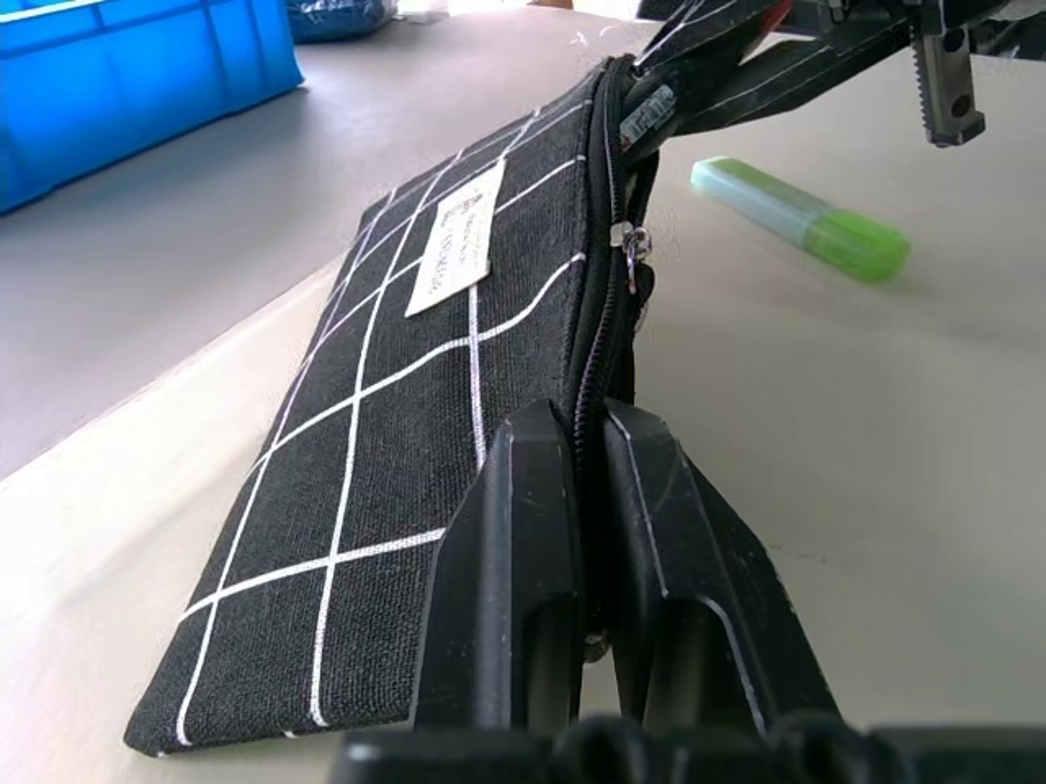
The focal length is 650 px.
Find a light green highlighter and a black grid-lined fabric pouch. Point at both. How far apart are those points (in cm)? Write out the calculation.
Light green highlighter: at (855, 244), depth: about 26.5 cm
Black grid-lined fabric pouch: at (296, 637), depth: about 12.9 cm
Gap across the image: about 21.4 cm
Depth gap = 26.5 - 12.9 = 13.6 cm
Straight-line distance = sqrt(gap across the image^2 + depth gap^2) = sqrt(21.4^2 + 13.6^2) = 25.4 cm
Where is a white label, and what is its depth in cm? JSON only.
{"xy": [455, 262], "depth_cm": 17.7}
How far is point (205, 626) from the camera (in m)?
0.150
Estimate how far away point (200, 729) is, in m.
0.135
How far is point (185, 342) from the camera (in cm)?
25.7
